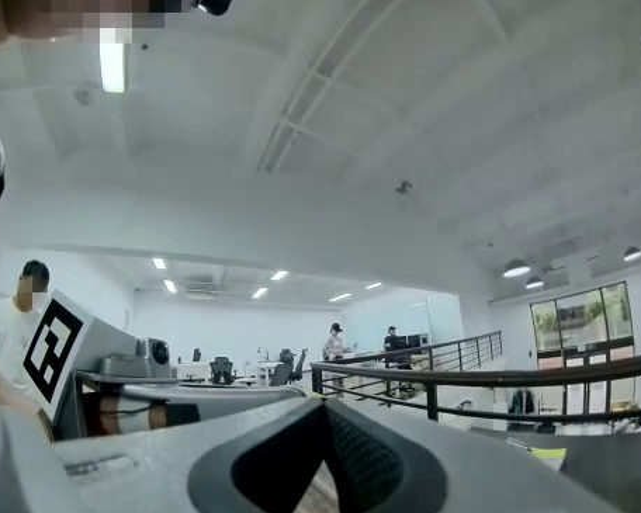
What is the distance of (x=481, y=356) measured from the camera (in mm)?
4828

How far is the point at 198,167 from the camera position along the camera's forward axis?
93.35 inches

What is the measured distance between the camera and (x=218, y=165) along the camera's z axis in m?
2.481

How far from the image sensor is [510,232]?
4166mm

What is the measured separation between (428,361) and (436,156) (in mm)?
3743

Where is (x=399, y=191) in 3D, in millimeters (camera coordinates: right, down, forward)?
(918, -774, 2379)

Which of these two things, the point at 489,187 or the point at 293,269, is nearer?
the point at 293,269

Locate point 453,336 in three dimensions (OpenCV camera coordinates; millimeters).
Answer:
(3498, 2012, 4691)

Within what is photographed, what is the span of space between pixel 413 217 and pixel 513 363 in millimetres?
6188

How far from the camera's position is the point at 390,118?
7.588 ft

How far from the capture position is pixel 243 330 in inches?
236.70

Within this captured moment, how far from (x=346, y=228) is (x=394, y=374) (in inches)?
87.52

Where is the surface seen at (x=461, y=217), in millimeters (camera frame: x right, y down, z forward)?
(2971, -915, 4006)

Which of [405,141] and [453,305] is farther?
[453,305]

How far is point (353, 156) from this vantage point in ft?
9.339

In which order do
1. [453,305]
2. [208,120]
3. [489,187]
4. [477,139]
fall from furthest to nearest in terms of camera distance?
1. [453,305]
2. [489,187]
3. [477,139]
4. [208,120]

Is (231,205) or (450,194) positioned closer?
(231,205)

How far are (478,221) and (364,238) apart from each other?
9.596ft

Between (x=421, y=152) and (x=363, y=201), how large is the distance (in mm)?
1164

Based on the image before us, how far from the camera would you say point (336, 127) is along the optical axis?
2420mm

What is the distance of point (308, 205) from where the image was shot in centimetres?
292.5

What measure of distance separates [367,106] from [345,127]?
36.7 centimetres

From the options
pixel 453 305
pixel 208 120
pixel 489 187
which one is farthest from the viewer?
pixel 453 305
